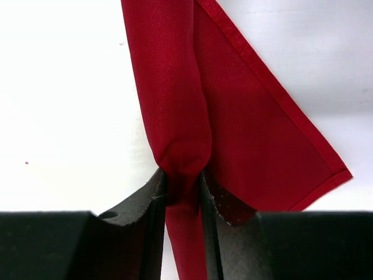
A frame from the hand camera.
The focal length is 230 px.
In this image, how far are the gripper's fingertips from the red napkin @ (175,105)?
=> Around 5 cm to the red napkin @ (175,105).
